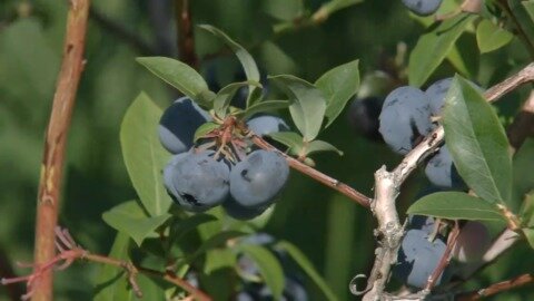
Query: depth from camera for the blueberry cluster at pixel 218,171
(in cm)
Result: 36.2 cm
Query: please estimate depth for the brown branch at pixel 317,175
(in cm)
Result: 35.0 cm
Query: Depth of the spot at pixel 427,60 from the viewer? (in cm)
Result: 41.2 cm
Query: From the blueberry cluster at pixel 218,171, how far is the blueberry at pixel 405,118? (in cm)
Result: 4.0 cm
Query: Looking at this photo, what's the depth of the green leaf at pixel 477,142? (in cm)
Result: 35.1 cm
